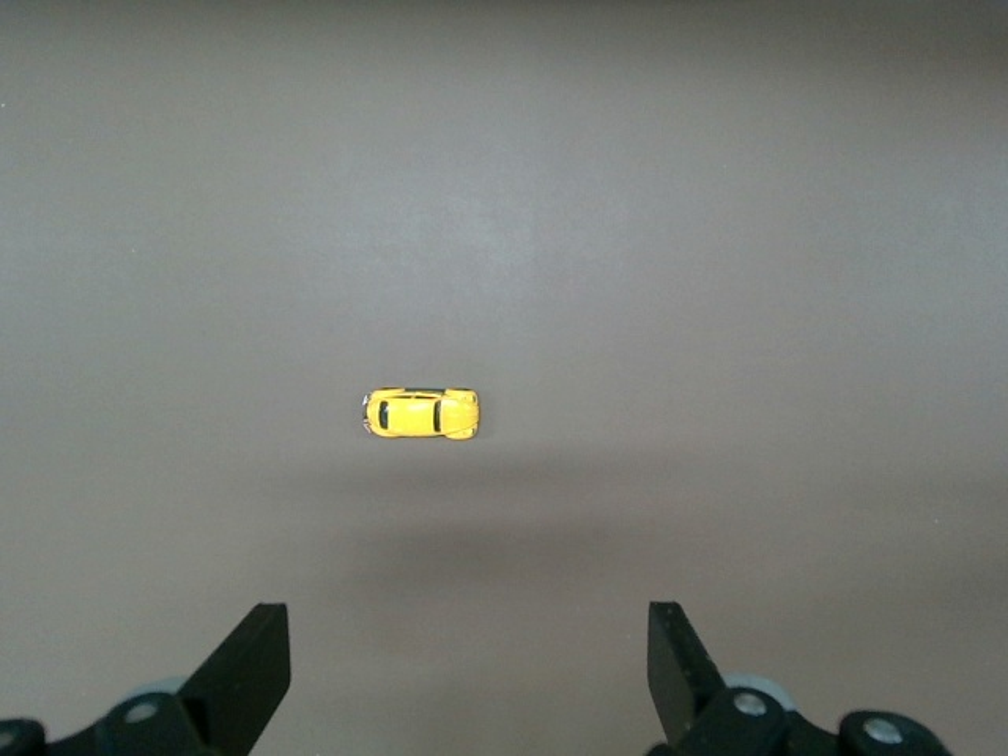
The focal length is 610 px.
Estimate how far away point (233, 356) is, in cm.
59.1
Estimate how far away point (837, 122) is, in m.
0.593
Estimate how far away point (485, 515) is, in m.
0.613
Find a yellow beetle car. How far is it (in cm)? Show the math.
Position in the image: (397, 413)
Endpoints: (364, 413), (478, 413)
Size in the image = 478 − 364 = 114 px
Physical size ≈ 10.7 cm
Depth = focal length × physical size ÷ size in the image = 610 × 10.7 ÷ 114 = 57.3 cm
